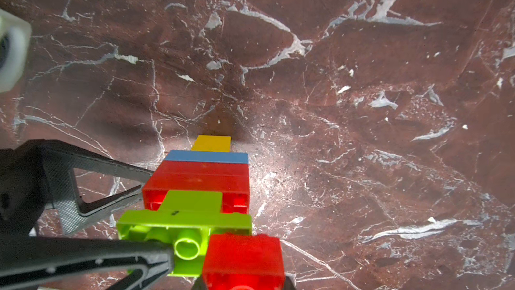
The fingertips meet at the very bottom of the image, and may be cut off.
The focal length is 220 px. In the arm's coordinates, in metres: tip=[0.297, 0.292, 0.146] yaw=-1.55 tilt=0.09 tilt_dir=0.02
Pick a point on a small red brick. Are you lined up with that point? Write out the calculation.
Small red brick: at (244, 256)
Spot straight below the gripper: (243, 286)
Offset right in the picture: about 0.000 m
Offset up in the picture: about 0.013 m
Picture right, in the arm's axes = (cos(yaw), sin(yaw)) = (cos(-1.55), sin(-1.55)) = (0.021, -1.000)
Picture up, in the arm's axes = (-sin(yaw), cos(yaw)) = (1.000, 0.021)
Move = offset right * picture right + offset up * picture up = 0.000 * (0.021, -1.000) + 0.013 * (1.000, 0.021) = (0.013, 0.000) m
Target = tip + move = (0.297, 0.292) + (0.013, 0.000) = (0.310, 0.292) m
Length of the move = sqrt(0.013^2 + 0.000^2) = 0.013 m
Lined up (within 0.02 m)? 0.013 < 0.02, so yes
